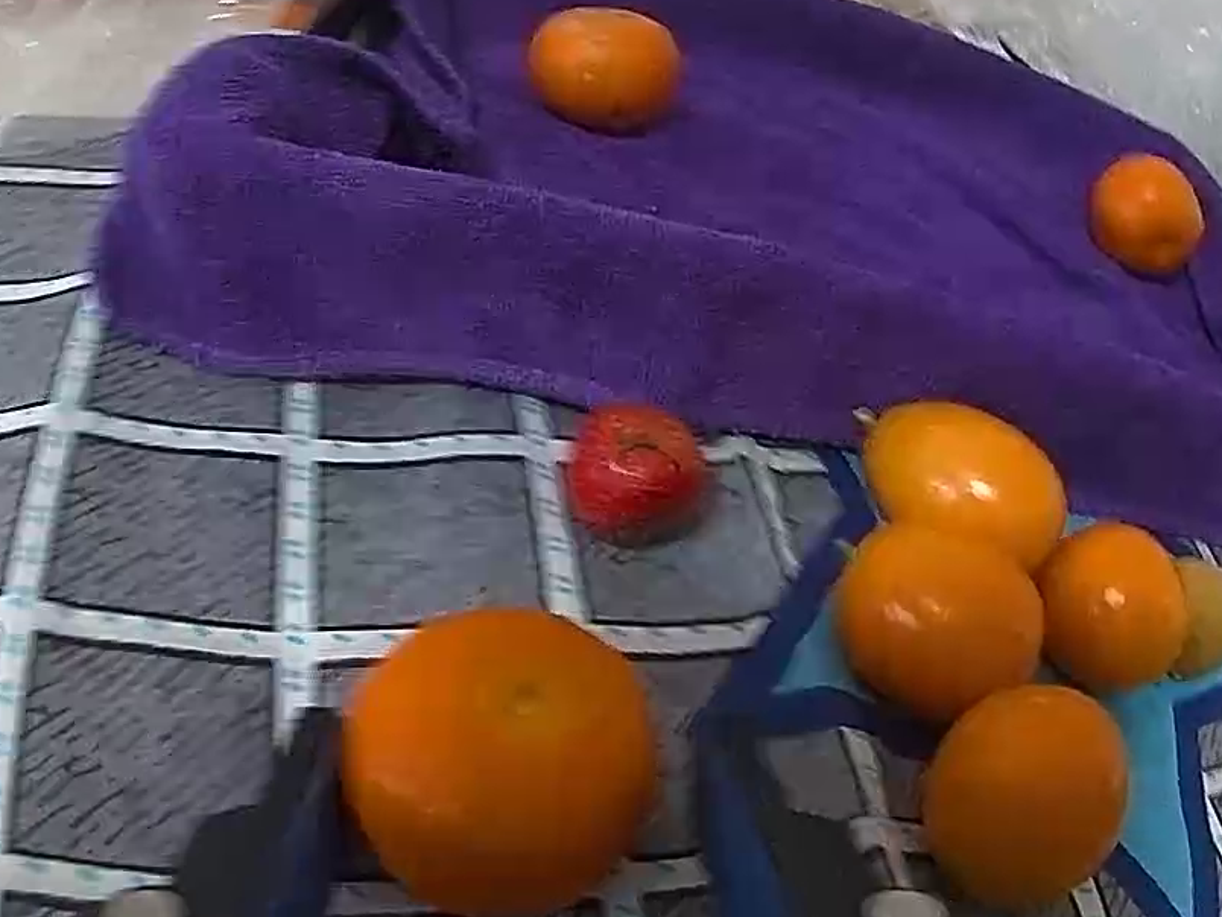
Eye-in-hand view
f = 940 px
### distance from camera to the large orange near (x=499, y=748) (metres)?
0.100 m.

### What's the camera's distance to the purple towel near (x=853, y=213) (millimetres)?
241 mm.

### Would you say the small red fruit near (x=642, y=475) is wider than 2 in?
No.

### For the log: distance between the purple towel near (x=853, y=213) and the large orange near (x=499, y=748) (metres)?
0.201 m.

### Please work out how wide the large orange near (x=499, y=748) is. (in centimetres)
3.6 cm.

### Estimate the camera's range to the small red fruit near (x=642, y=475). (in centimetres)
14.7 cm.

